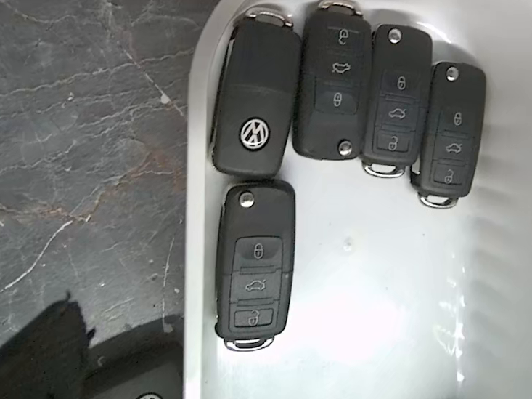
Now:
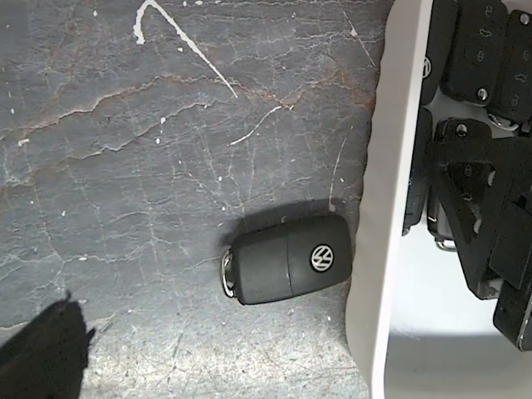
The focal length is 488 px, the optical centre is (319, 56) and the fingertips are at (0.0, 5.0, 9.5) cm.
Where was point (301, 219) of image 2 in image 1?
[121, 359]
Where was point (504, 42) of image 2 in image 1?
[368, 73]
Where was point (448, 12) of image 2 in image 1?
[286, 50]
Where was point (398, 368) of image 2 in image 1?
out of view
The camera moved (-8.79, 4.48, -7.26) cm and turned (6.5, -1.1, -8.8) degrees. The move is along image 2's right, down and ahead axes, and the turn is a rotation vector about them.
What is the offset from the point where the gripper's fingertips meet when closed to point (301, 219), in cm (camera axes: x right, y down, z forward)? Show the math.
Match in image 1: (121, 359)
Lens distortion: small
Corrected for the turn = (121, 359) rotated by (-6.5, 1.1, 8.8) degrees = (66, 401)
Shift in x = 66 - 301 = -235 px
Pixels from centre = 66 - 319 = -253 px
Depth = (focal length · move right - pixels from centre · move ahead) / shift = (488 · (-8.79) - (-253) · (-7.26)) / (-235) = (-4289.52 - 1836.78) / (-235) = -6126.3 / (-235) = 26.1 cm
Right of the camera ≈ -1.0 cm
Down from the camera ≈ 8.1 cm
Offset = (right, down, depth) - fingertips = (-1.0, 8.1, 26.1) - (0.0, 5.0, 9.5) = (-1.0, 3.1, 16.6) cm
Between the fingers? no
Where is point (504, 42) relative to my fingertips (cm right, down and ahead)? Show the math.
Match in image 1: (368, 73)
Lens distortion: small
Corrected for the turn = (368, 73) rotated by (-6.5, 1.1, 8.8) degrees = (371, 137)
Shift in x = 371 - 504 = -133 px
Pixels from centre = 371 - 319 = 52 px
Depth = (focal length · move right - pixels from centre · move ahead) / shift = (488 · (-8.79) - 52 · (-7.26)) / (-133) = (-4289.52 - (-377.52)) / (-133) = -3912 / (-133) = 29.4 cm
Right of the camera = (x - centre x) · depth / focal length = (504 - 319) · 29.4 / 488 = 11.1 cm
Down from the camera = (y - centre y) · depth / focal length = (42 - 56) · 29.4 / 488 = -0.8 cm
Offset = (right, down, depth) - fingertips = (11.1, -0.8, 29.4) - (0.0, 5.0, 9.5) = (11.1, -5.8, 19.9) cm
Between the fingers? no
